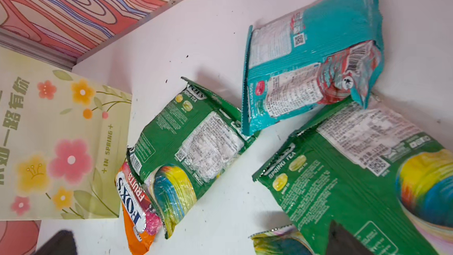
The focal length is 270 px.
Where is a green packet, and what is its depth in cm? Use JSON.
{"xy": [192, 140], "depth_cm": 33.4}
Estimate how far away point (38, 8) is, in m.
0.628
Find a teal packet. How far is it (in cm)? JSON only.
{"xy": [314, 54], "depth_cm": 26.9}
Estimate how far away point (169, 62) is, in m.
0.480
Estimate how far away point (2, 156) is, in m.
0.348
